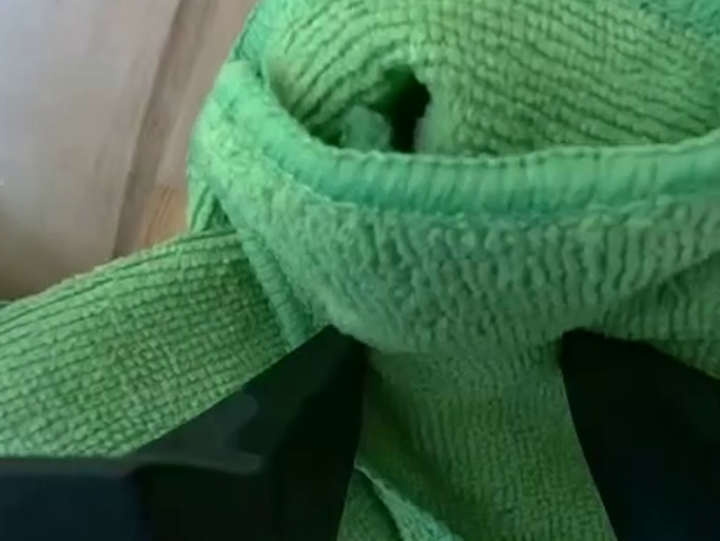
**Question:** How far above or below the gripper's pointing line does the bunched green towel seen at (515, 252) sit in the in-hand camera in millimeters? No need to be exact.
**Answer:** Up 29 millimetres.

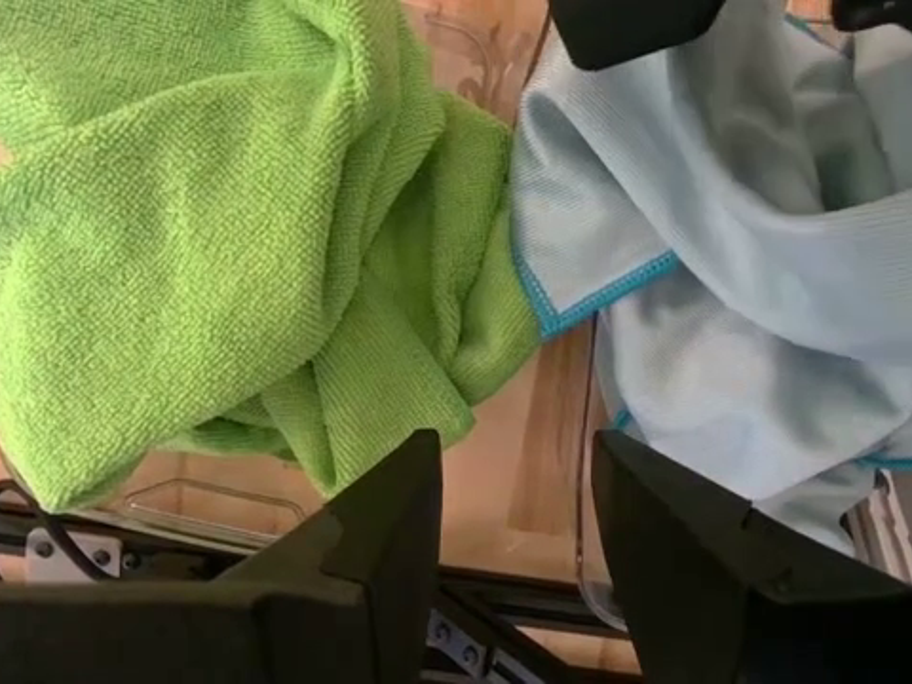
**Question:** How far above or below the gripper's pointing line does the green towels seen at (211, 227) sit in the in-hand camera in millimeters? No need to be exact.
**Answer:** Up 29 millimetres.

